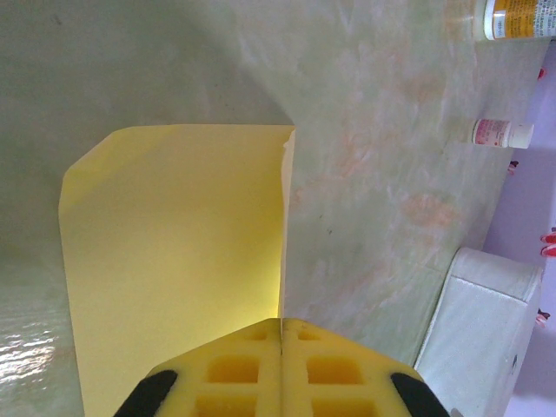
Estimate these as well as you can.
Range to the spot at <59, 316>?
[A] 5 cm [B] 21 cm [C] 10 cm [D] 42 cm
C
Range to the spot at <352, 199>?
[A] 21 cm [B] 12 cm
A
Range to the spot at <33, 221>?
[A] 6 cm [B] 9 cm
B
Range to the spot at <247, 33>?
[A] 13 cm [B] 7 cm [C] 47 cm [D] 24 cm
A
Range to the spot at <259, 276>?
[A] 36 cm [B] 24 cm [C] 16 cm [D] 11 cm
C
